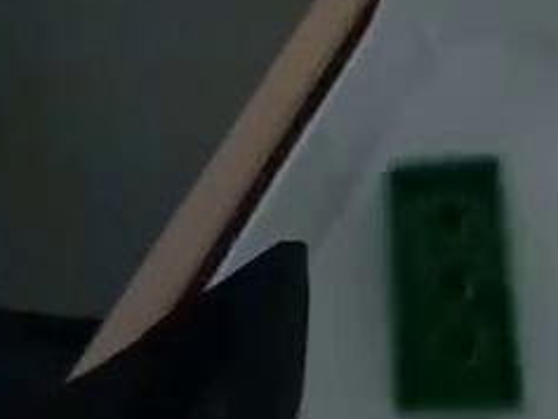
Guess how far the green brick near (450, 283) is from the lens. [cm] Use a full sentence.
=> The green brick near (450, 283) has a depth from the camera of 18.6cm.
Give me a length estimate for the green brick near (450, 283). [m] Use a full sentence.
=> The actual length of the green brick near (450, 283) is close to 0.061m.
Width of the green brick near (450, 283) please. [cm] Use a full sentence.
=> The real-world width of the green brick near (450, 283) is close to 2.8cm.
